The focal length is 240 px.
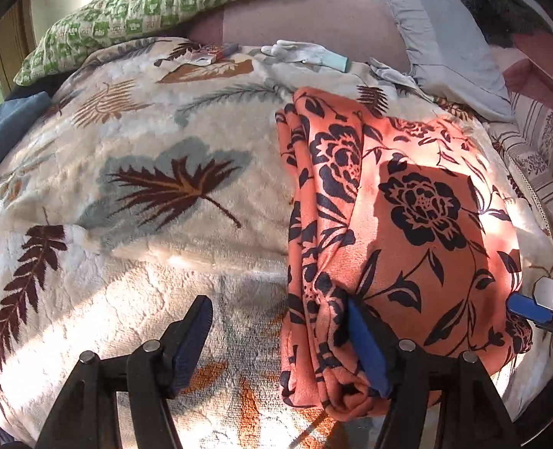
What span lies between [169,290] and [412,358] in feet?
0.446

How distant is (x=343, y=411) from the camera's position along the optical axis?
79 millimetres

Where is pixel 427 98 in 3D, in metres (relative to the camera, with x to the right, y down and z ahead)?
(0.340, -0.292, 0.397)

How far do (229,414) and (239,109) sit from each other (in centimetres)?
29.6

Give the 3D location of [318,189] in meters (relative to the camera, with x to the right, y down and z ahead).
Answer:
(0.025, -0.021, 0.137)

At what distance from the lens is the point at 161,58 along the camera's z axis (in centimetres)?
34.2

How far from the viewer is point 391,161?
16.1 cm

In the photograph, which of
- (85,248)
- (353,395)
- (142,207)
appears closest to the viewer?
(353,395)

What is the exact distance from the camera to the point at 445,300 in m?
0.111

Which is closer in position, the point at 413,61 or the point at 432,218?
the point at 432,218

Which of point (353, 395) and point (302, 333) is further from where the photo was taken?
point (302, 333)

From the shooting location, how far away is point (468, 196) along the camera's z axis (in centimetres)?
16.0

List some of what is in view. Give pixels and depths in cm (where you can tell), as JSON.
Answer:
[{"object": "green checked pillow", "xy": [149, 9]}, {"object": "striped sheet", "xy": [545, 154]}, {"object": "small packet", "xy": [210, 52], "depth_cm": 35.4}, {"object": "grey pillow", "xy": [448, 39]}, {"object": "leaf-patterned blanket", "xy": [153, 189], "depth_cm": 18.0}]

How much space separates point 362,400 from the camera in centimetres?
7.8

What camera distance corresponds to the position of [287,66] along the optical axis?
367 mm

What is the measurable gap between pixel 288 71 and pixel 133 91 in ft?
0.850

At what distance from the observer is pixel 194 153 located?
0.686 feet

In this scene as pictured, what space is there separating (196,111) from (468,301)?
12.74 inches
